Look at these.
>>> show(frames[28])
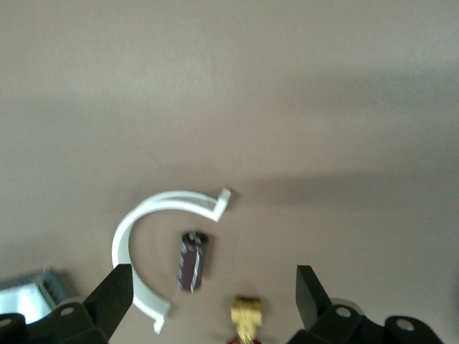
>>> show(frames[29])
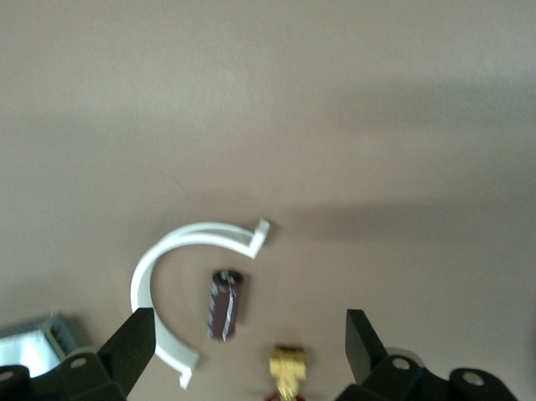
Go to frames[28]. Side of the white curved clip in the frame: left.
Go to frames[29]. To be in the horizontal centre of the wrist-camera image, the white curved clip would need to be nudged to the right.
